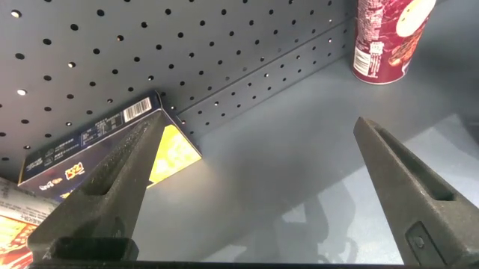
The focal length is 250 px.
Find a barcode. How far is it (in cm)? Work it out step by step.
Pixel: (142, 107)
Edges: (123, 117), (149, 102)
Size in the image = √((149 − 123)² + (117 − 102)²) = 30 px
Real size ≈ 3.1 cm
Depth = focal length × real size ÷ size in the image = 250 × 3.1 ÷ 30 = 25.8 cm
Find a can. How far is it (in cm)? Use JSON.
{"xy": [391, 19], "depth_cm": 25.3}
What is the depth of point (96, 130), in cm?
25.6
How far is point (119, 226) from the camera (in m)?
0.08
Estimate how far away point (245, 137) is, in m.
0.33
